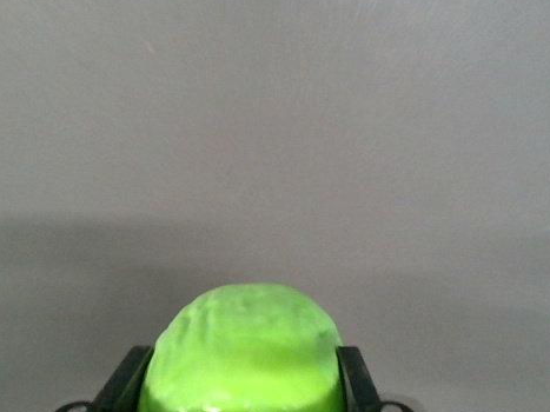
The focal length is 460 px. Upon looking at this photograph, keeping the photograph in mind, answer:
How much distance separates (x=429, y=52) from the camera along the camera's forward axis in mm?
278

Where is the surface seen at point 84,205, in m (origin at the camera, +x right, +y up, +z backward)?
(-0.123, 0.000, -0.291)

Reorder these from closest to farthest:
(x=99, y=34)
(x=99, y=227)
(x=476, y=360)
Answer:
1. (x=99, y=34)
2. (x=99, y=227)
3. (x=476, y=360)

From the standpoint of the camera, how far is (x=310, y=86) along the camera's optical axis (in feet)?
0.918

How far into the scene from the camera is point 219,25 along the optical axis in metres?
0.271

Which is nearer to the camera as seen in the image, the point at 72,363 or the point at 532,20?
the point at 532,20

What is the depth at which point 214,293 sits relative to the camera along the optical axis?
0.589ft

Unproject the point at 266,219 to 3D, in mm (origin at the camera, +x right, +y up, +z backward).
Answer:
(-6, -9, -296)

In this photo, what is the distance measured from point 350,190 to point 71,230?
183mm

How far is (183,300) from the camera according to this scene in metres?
0.307

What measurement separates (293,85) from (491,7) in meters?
0.126

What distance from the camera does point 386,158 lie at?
290 mm

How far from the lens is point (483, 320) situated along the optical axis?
316 millimetres

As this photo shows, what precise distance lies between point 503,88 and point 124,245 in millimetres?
260

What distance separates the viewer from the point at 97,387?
1.045 ft

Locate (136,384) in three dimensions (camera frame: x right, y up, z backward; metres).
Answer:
(-0.043, -0.055, -0.137)

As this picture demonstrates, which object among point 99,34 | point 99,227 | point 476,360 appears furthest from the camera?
point 476,360

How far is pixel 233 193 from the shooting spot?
0.959 feet

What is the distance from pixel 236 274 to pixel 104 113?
5.22 inches

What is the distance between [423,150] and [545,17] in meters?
0.105

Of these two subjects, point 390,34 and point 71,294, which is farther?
point 71,294

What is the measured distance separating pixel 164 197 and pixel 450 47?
0.199 meters

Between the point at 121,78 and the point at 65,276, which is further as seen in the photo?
the point at 65,276
